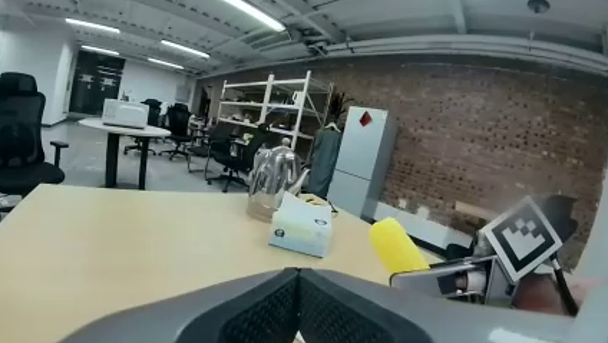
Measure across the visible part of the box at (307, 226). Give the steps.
Physical span ≈ 13.1 cm
Opposite edges: (272, 217), (331, 232)
Span in the image = √((331 - 272)² + (232 - 217)²) = 61 px
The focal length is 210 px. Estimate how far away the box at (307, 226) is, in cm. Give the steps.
Depth = focal length × physical span / span in the image = 210 × 13.1 / 61 = 45.1 cm
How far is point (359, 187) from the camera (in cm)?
251.1
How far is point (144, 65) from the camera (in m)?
4.480
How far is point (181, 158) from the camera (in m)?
4.149
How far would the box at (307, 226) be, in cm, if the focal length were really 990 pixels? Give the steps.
Depth = focal length × physical span / span in the image = 990 × 13.1 / 61 = 212.6 cm
